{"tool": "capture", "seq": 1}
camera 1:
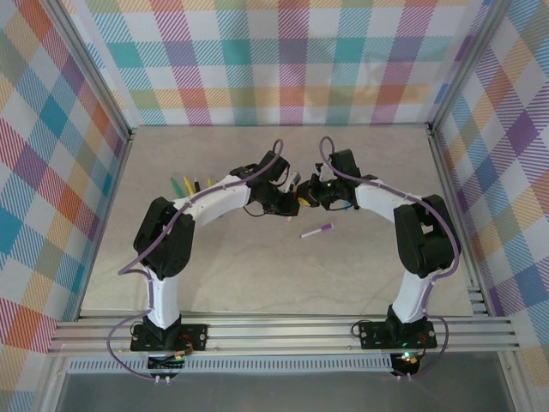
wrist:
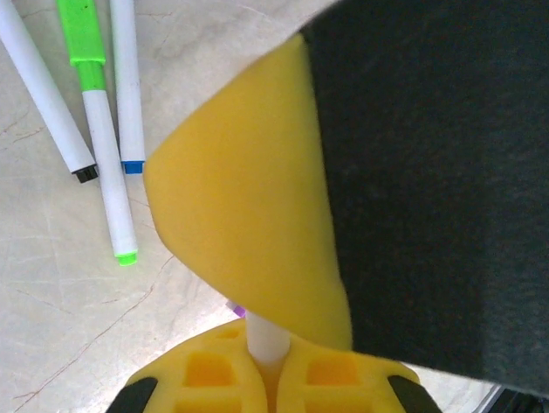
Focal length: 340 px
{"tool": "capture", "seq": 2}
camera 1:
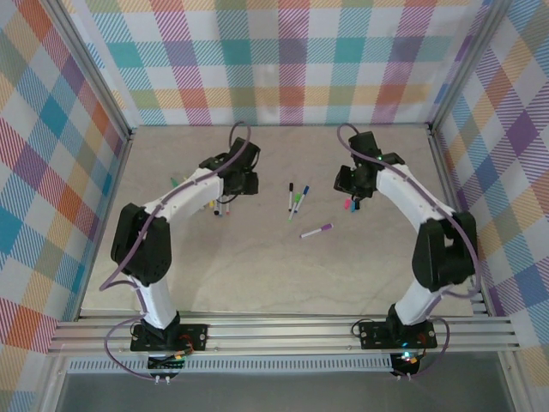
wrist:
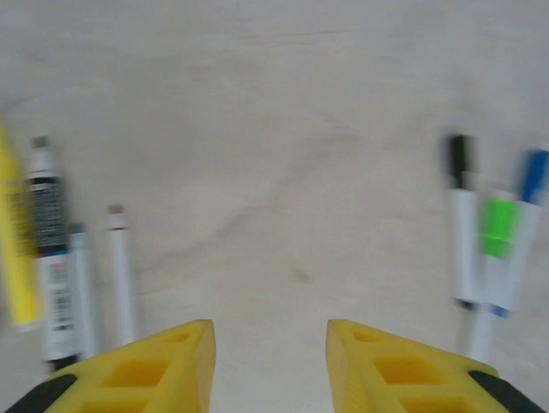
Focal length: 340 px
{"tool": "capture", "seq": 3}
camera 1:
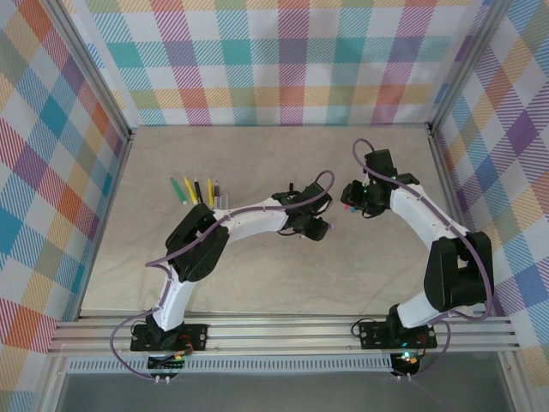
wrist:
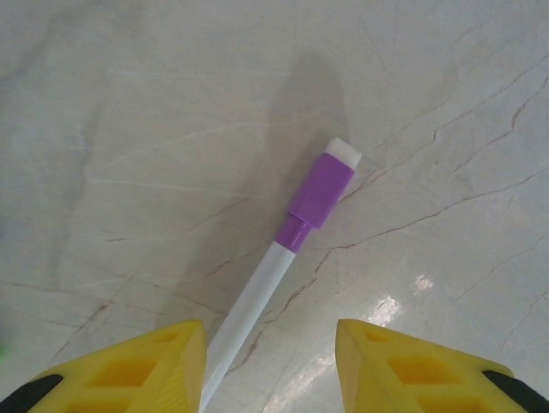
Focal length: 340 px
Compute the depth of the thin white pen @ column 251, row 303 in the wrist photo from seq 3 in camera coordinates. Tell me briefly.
About 12.1 cm.
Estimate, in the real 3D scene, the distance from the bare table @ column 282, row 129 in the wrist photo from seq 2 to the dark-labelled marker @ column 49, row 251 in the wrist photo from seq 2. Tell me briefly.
I'd say 15.2 cm.
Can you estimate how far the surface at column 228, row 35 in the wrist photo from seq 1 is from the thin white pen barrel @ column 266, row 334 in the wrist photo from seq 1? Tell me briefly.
~15.0 cm
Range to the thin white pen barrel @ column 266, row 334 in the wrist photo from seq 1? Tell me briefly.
Somewhere near 6.6 cm.
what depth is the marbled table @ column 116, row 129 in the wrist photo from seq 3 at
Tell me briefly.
That's 11.5 cm.
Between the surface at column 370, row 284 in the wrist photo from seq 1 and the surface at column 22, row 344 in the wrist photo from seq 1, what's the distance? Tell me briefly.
I get 15.6 cm.
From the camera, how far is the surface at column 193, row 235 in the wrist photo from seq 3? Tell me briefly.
Around 11.9 cm.
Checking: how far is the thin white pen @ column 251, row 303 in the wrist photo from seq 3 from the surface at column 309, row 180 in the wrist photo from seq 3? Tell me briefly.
I get 4.8 cm.
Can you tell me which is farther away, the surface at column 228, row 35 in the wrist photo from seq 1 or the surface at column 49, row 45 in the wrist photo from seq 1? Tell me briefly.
The surface at column 228, row 35 in the wrist photo from seq 1 is further.
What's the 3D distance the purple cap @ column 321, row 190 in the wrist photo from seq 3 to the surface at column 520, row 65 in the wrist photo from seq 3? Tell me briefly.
Roughly 10.1 cm in a straight line.
